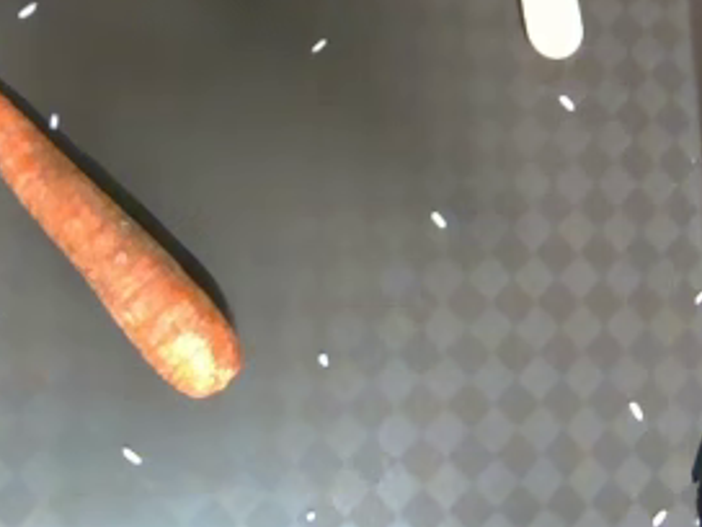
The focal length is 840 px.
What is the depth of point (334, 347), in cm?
28.6
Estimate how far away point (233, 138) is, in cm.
29.2
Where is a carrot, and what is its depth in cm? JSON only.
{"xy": [169, 316], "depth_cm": 24.8}
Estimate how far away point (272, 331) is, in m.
0.283
